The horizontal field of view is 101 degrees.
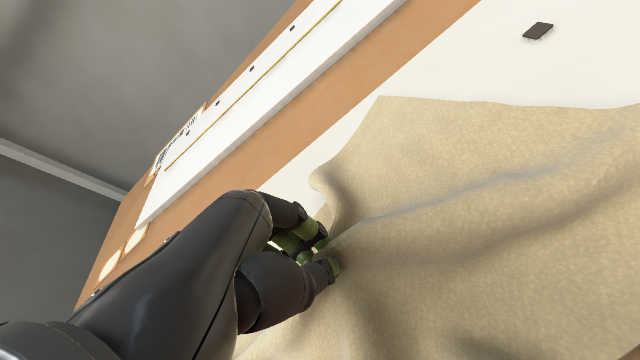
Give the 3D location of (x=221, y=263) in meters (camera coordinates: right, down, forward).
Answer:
(-0.032, 0.028, 0.088)

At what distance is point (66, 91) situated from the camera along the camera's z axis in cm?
146.8

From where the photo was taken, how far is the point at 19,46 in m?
1.308

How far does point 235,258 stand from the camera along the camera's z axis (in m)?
0.095

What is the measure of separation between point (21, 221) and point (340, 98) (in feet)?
6.282

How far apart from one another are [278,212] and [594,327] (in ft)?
0.571

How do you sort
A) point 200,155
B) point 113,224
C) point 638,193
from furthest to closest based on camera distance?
point 113,224
point 200,155
point 638,193

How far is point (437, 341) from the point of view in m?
0.176

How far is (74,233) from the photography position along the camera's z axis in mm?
1558

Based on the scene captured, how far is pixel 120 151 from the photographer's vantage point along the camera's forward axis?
1.739m

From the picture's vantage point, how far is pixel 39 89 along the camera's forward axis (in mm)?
1430

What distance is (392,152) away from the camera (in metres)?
0.268

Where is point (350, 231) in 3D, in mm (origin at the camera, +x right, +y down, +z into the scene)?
(21, 36, 186)

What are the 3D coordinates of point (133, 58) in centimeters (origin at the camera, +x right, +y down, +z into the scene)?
(-102.9, -67.0, 146.5)

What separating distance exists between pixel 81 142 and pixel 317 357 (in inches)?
82.47

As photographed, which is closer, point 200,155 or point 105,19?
point 200,155

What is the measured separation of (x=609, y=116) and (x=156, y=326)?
25.0 centimetres

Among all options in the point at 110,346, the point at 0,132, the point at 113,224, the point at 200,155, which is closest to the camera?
the point at 110,346

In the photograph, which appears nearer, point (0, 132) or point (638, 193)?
point (638, 193)

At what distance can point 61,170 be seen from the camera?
156.8cm

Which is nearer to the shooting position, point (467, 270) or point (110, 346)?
point (110, 346)

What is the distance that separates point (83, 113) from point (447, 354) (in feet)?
6.814

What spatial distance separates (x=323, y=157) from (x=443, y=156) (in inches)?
6.15
